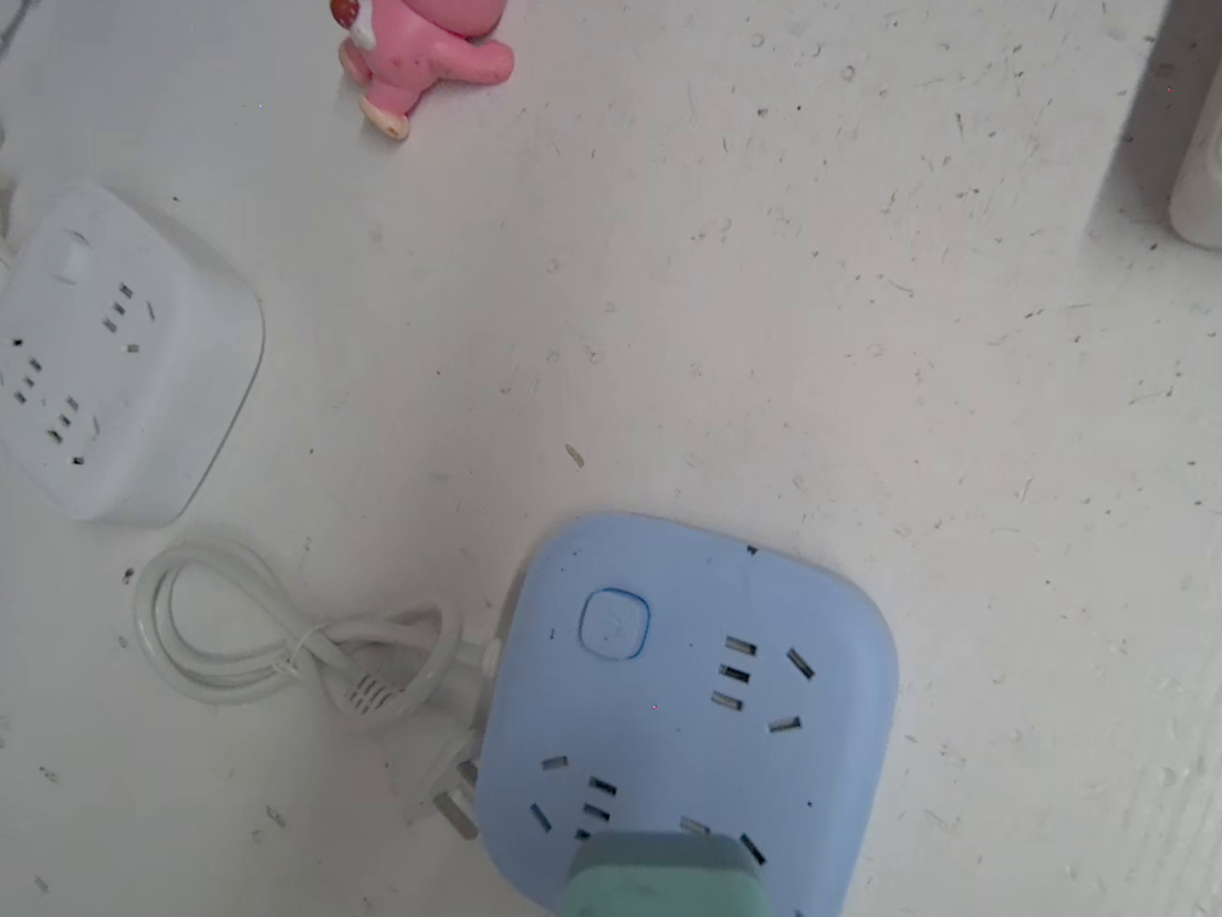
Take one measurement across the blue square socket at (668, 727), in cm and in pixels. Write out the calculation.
True size ≈ 9.8 cm
Endpoints: (494, 689), (881, 775)
Size in pixels = sqrt((881 - 494)^2 + (775 - 689)^2) = 396 px
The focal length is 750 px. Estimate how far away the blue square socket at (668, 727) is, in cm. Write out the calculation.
Depth = focal length * true size / size in pixels = 750 * 9.8 / 396 = 18.6 cm
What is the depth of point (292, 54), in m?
0.27
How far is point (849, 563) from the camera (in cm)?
19.7
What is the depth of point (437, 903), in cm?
23.4
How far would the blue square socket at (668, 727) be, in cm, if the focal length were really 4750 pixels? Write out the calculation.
Depth = focal length * true size / size in pixels = 4750 * 9.8 / 396 = 117.6 cm
